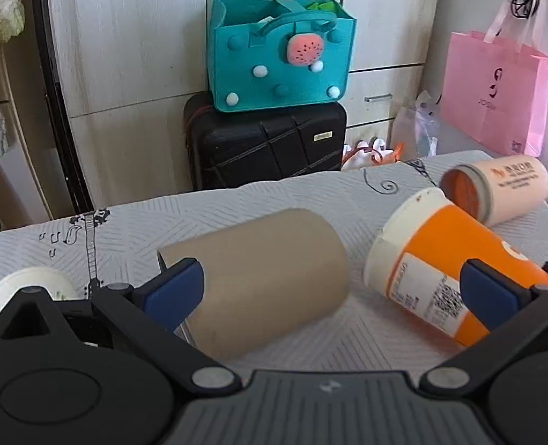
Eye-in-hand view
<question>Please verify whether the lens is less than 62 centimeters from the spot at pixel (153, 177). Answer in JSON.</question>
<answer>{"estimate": false}</answer>
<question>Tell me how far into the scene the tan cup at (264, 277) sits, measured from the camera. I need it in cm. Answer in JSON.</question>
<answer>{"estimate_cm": 21.4}</answer>
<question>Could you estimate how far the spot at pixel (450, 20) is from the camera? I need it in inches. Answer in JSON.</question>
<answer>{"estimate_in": 38.8}</answer>
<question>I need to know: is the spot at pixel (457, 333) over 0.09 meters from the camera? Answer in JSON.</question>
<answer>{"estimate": true}</answer>
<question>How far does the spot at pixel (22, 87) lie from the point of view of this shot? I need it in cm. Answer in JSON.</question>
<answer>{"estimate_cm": 87.9}</answer>
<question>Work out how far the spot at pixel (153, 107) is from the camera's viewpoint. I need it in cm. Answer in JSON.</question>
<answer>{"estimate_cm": 89.3}</answer>
